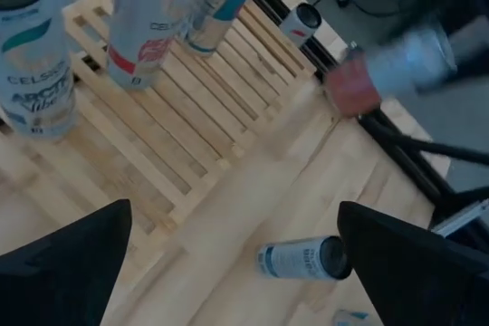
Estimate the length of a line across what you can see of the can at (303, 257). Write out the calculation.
Physical size ~ 5.1 cm
Endpoints: (303, 239), (303, 278)
Size in pixels = 278 - 239 = 39 px
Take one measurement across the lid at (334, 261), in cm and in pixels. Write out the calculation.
Physical size ~ 5.2 cm
Endpoints: (326, 239), (341, 279)
Size in pixels = sqrt((341 - 326)**2 + (279 - 239)**2) = 43 px
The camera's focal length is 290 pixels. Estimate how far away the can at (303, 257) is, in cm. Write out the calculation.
Depth = focal length * physical size / size in pixels = 290 * 5.1 / 39 = 37.9 cm
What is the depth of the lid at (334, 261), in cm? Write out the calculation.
Depth = focal length * physical size / size in pixels = 290 * 5.2 / 43 = 35.1 cm
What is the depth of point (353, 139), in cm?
69.2
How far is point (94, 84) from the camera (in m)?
0.30
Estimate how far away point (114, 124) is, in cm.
30.5
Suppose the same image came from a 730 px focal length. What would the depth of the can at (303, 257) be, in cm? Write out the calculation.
Depth = focal length * physical size / size in pixels = 730 * 5.1 / 39 = 95.5 cm
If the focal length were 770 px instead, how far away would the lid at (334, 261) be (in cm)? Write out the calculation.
Depth = focal length * physical size / size in pixels = 770 * 5.2 / 43 = 93.1 cm
